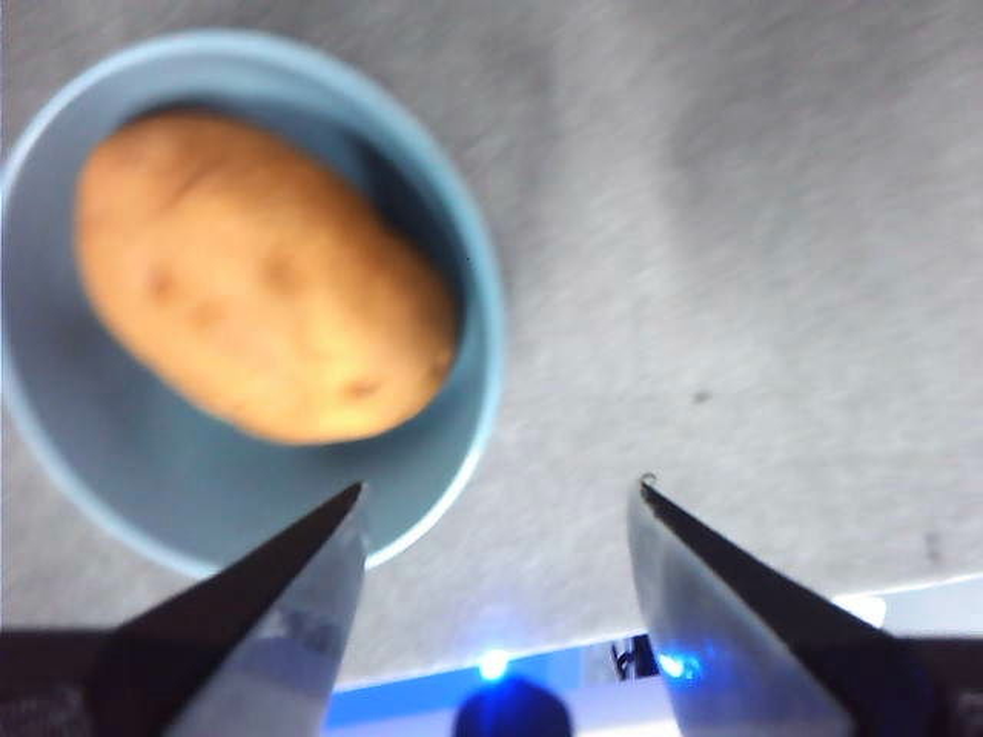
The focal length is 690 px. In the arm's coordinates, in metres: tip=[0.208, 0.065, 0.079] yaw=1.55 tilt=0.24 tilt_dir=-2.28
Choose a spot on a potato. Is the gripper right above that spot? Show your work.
Potato: pixel (263, 277)
Going straight down, the gripper lands at: (550, 398)
Offset right in the picture ≈ -0.054 m
Offset up in the picture ≈ 0.040 m
Picture right, in the arm's axes = (cos(yaw), sin(yaw)) = (cos(1.55), sin(1.55)) = (0.021, 1.000)
Picture up, in the arm's axes = (-sin(yaw), cos(yaw)) = (-1.000, 0.021)
Move = offset right × picture right + offset up × picture up = -0.054 × (0.021, 1.000) + 0.040 × (-1.000, 0.021) = (-0.041, -0.053) m
New position = tip + move = (0.208, 0.065) + (-0.041, -0.053) = (0.167, 0.012) m
Length of the move = √((-0.041)² + (-0.053)²) = 0.067 m
Lined up (within 0.02 m)? 0.067 ≥ 0.02, so no
